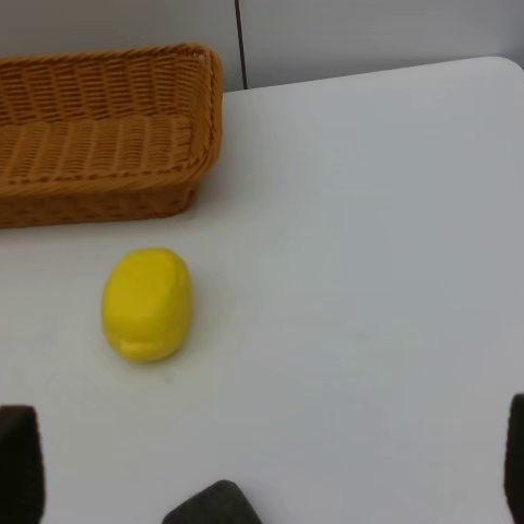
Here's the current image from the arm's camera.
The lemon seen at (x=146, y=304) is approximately 61 mm in width.
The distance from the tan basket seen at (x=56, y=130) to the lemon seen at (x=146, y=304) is 308 mm.
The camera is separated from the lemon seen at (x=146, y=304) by 419 mm.
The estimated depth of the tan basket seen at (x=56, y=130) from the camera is 652 mm.
